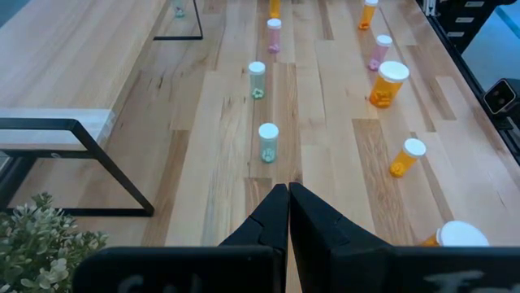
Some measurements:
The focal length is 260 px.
[request] If a marble started at the white cap at column 457, row 234 and rolled straight toward the left edge of the photo, would it cross the photo's centre line?
[reply] yes
[request] Would the NumPy slice img[:, img.shape[1] // 2:] include the white cap at column 457, row 234?
[reply] yes
[request] Hand placement for shoving the orange white-capped bottle at column 412, row 151 away from the gripper: left or right side of it, from the camera's view?
[reply] left
